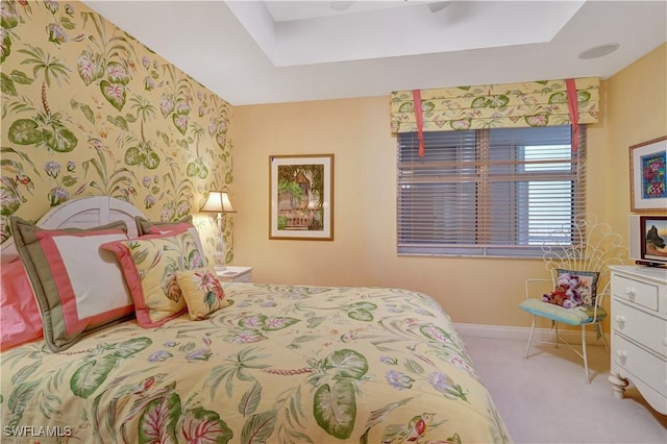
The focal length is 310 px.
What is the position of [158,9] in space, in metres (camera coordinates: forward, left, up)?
(1.90, 1.08, 1.32)

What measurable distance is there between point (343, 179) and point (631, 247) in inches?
94.0

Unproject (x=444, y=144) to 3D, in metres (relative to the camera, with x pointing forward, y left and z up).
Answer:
(3.20, -1.16, 0.81)

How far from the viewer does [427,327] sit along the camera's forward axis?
146 cm

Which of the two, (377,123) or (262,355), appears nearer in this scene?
(262,355)

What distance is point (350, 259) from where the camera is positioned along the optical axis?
331cm

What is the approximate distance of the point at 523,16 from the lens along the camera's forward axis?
2.25 meters

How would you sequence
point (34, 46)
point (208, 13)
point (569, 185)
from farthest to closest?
point (569, 185) > point (208, 13) > point (34, 46)

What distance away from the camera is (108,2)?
6.00 ft

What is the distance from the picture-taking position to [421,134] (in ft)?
10.3

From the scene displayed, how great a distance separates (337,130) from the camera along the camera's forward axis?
332 cm

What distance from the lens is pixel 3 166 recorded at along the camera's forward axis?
146 centimetres

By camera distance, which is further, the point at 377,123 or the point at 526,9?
the point at 377,123

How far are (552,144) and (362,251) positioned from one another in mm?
2149

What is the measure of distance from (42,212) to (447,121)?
320 centimetres

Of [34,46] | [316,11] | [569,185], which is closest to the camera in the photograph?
[34,46]

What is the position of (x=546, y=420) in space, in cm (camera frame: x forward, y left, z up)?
(182, -127, -118)

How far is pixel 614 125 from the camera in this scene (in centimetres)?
274

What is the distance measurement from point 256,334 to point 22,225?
3.58 feet

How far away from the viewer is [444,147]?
126 inches

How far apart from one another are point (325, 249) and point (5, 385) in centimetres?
254

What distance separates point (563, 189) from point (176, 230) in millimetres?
3437

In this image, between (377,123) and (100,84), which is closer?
(100,84)
